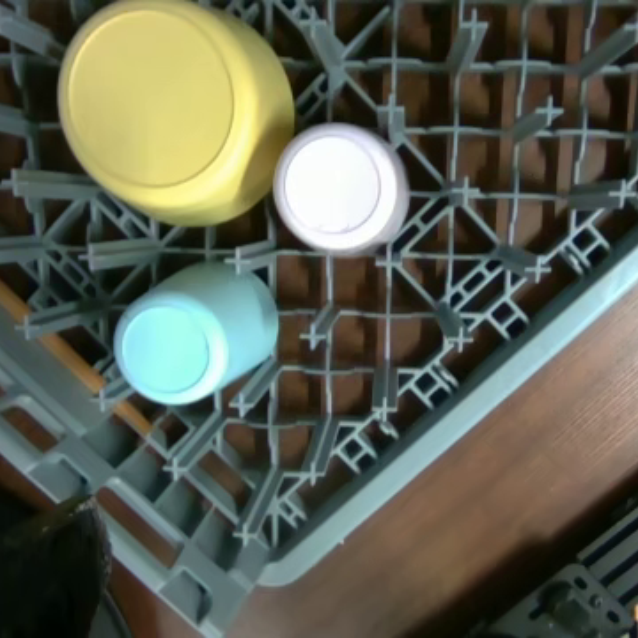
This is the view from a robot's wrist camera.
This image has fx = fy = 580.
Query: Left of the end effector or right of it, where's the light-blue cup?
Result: left
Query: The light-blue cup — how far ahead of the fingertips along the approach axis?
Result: 177mm
